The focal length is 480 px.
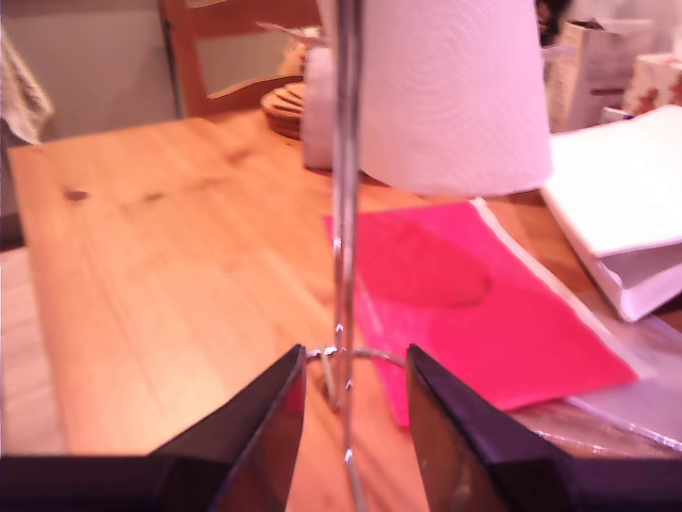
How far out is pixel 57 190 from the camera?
53.1 cm

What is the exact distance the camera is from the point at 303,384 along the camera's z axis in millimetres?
122

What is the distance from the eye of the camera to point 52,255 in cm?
42.4

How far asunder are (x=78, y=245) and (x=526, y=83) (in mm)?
393

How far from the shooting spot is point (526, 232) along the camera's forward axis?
1.531 ft

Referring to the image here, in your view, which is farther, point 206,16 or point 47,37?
point 47,37

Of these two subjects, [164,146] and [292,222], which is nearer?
[292,222]

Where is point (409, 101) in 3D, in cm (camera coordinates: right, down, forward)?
(3.2, -8.3, 25.6)

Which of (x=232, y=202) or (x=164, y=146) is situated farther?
(x=164, y=146)

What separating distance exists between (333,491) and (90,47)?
1700 millimetres

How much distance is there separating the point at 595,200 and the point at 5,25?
1682mm

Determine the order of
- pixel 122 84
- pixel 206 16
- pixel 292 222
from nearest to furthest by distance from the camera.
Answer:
pixel 292 222 < pixel 206 16 < pixel 122 84

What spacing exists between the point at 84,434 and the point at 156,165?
392 mm

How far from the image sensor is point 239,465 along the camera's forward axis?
7.7cm

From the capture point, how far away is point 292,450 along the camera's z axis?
113 millimetres

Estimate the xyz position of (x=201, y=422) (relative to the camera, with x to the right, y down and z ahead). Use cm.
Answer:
(-2.7, 3.0, 8.9)

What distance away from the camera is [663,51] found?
0.611 m

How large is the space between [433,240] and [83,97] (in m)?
1.562

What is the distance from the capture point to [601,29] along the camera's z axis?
1.933 feet

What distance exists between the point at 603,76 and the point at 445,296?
0.435 meters

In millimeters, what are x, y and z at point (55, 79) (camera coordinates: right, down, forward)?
(-917, -562, 1518)

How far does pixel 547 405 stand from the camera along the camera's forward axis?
0.955 feet

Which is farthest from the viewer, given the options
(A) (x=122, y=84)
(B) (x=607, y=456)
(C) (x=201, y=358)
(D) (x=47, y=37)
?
(A) (x=122, y=84)
